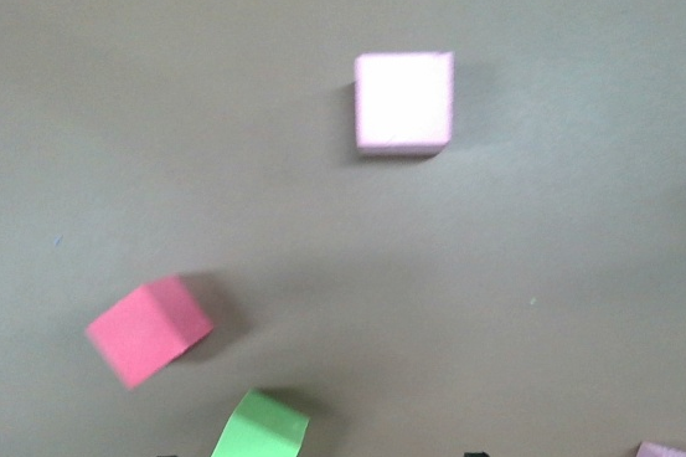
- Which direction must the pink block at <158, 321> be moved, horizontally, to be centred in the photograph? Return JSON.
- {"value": "right"}
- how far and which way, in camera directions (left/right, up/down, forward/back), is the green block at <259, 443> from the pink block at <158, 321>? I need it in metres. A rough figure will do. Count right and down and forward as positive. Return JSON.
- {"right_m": 0.08, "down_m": 0.10, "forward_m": 0.01}
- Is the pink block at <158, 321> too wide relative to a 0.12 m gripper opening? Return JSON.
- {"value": false}
